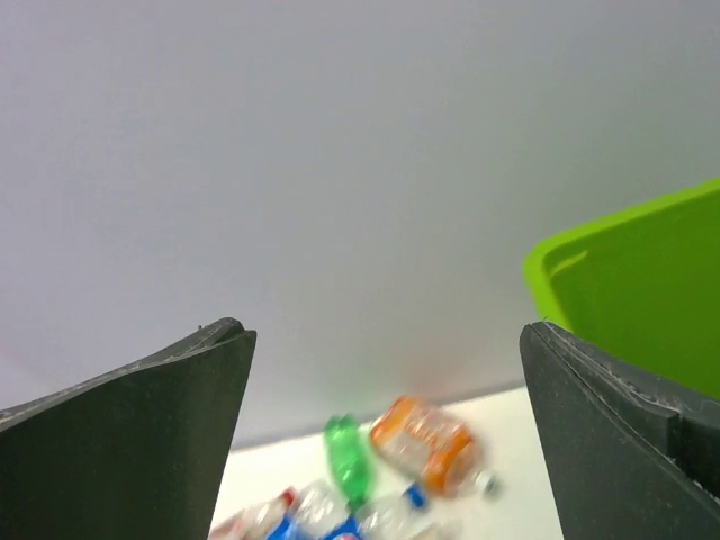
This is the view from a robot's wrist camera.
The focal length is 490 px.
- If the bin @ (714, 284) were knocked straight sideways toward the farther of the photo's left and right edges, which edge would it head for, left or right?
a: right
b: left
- b
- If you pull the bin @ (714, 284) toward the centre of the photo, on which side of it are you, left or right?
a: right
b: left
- b
